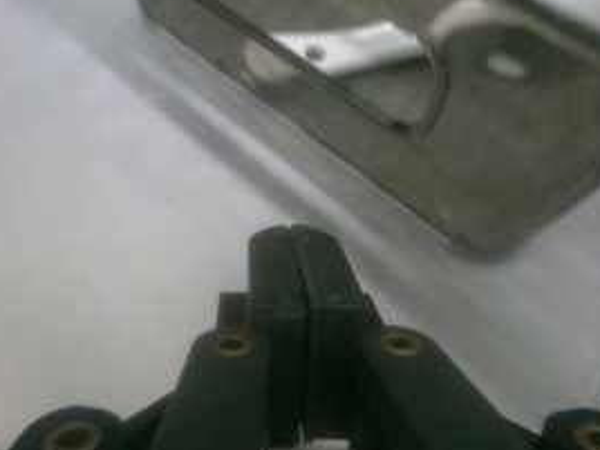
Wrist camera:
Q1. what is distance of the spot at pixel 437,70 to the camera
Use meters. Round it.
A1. Approximately 0.09 m.

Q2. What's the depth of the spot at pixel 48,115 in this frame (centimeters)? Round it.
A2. Approximately 16 cm.

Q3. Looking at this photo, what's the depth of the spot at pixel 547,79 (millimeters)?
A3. Approximately 78 mm.

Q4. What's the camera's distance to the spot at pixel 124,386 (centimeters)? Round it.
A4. Approximately 12 cm.

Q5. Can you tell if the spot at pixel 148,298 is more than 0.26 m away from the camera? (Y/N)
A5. N.

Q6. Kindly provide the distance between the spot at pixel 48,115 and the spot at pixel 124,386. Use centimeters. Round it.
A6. Approximately 9 cm.

